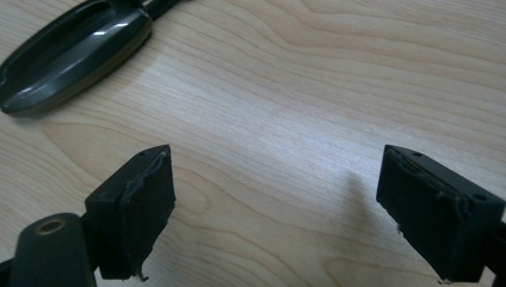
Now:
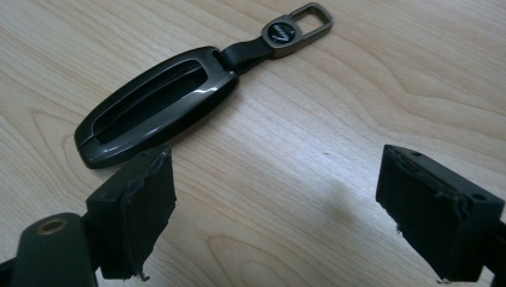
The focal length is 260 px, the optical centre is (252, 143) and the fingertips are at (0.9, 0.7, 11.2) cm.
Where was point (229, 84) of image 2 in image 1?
[140, 21]
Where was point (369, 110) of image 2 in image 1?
[279, 32]
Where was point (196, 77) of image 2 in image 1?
[106, 15]
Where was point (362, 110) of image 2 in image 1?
[272, 33]
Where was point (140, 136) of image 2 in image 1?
[55, 74]
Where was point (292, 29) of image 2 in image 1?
out of view
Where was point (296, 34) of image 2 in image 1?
out of view
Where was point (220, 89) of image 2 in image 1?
[129, 24]
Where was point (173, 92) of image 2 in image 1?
[85, 31]
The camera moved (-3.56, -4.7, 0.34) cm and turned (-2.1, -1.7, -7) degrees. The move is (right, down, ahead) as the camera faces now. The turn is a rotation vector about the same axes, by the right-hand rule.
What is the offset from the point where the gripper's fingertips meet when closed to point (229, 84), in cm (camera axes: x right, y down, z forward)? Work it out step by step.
Match in image 1: (140, 21)
Lens distortion: small
Without the rotation = (140, 21) rotated by (2.1, 1.7, 7) degrees = (163, -2)
Parallax in y = -2 − 84 = -86 px
Pixels from centre = -2 − 143 = -145 px
Depth = (focal length × move down − pixels from centre × move ahead) / parallax = (260 × (-4.7) − (-145) × 0.34) / (-86) = (-1222 − (-49.3)) / (-86) = -1172.7 / (-86) = 13.6 cm
Right of the camera = (x − centre x) × depth / focal length = (229 − 252) × 13.6 / 260 = -1.2 cm
Down from the camera = (y − centre y) × depth / focal length = (84 − 143) × 13.6 / 260 = -3.1 cm
From the fingertips = (right, down, depth) − fingertips = (-1.2, -3.1, 13.6) − (0.9, 0.7, 11.2) = (-2.1, -3.8, 2.4) cm
Between the fingers? no
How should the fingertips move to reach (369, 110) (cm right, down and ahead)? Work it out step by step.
Match in image 1: (279, 32)
Lens distortion: small
Without the rotation = (279, 32) rotated by (2.1, 1.7, 7) degrees = (302, 25)
Parallax in y = 25 − 110 = -85 px
Pixels from centre = 25 − 143 = -118 px
Depth = (focal length × move down − pixels from centre × move ahead) / parallax = (260 × (-4.7) − (-118) × 0.34) / (-85) = (-1222 − (-40.12)) / (-85) = -1181.88 / (-85) = 13.9 cm
Right of the camera = (x − centre x) × depth / focal length = (369 − 252) × 13.9 / 260 = 6.3 cm
Down from the camera = (y − centre y) × depth / focal length = (110 − 143) × 13.9 / 260 = -1.8 cm
From the fingertips = (right, down, depth) − fingertips = (6.3, -1.8, 13.9) − (0.9, 0.7, 11.2) = (5.4, -2.5, 2.7) cm
Between the fingers? no
